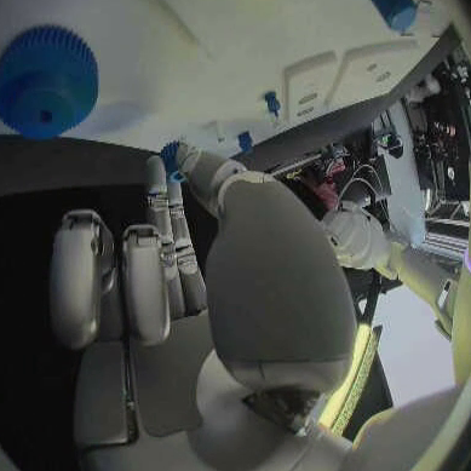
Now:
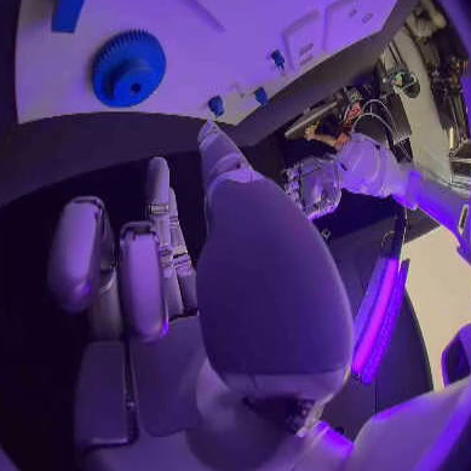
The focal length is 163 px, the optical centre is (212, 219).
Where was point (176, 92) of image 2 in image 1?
[130, 122]
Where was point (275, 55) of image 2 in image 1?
[269, 97]
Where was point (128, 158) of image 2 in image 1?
[79, 183]
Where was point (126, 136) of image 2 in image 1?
[70, 163]
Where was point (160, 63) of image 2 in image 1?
[89, 84]
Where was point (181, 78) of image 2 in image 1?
[135, 104]
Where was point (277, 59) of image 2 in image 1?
[272, 104]
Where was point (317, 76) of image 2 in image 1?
[311, 130]
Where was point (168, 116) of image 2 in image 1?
[124, 148]
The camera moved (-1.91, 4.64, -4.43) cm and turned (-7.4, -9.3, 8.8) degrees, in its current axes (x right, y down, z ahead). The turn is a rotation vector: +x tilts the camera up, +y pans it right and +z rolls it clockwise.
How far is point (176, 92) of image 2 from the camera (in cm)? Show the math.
In image 1: (130, 122)
Lens distortion: too large to triangulate
Estimated depth ≈ 16.9 cm
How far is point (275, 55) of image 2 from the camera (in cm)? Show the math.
In image 1: (269, 97)
Lens distortion: too large to triangulate
Estimated depth ≈ 16.7 cm
